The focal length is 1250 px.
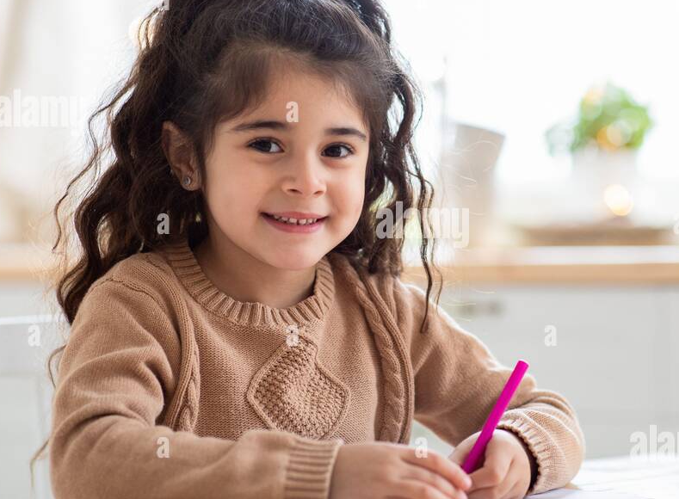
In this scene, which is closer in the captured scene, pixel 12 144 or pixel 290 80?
pixel 290 80

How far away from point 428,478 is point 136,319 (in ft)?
1.22

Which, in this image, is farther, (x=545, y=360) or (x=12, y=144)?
(x=12, y=144)

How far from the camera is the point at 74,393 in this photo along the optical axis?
100 centimetres

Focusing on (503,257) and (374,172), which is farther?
(503,257)

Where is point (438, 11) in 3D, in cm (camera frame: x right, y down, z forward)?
(26, -61, 322)

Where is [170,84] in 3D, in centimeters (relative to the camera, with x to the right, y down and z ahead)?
(-18, -17, 134)

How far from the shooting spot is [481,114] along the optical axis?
3231mm

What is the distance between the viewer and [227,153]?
1.24 meters

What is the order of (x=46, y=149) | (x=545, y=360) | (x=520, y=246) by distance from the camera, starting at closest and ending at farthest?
(x=545, y=360) < (x=520, y=246) < (x=46, y=149)

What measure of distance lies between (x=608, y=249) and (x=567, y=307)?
1.15 ft

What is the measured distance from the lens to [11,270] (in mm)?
3102

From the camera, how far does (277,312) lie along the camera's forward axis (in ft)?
4.13

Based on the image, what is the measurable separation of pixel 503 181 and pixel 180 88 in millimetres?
1993

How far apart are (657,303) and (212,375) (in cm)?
146

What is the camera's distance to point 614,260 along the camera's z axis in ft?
8.16

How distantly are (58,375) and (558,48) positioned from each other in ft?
7.25

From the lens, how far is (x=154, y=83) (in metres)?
1.33

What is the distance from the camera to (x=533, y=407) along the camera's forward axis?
3.83ft

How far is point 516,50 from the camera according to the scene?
3.20 meters

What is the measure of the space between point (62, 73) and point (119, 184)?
2495 mm

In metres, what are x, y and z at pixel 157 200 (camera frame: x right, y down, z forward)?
(-0.19, -0.05, 1.34)

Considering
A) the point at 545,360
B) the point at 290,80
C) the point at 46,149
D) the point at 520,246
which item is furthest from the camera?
the point at 46,149
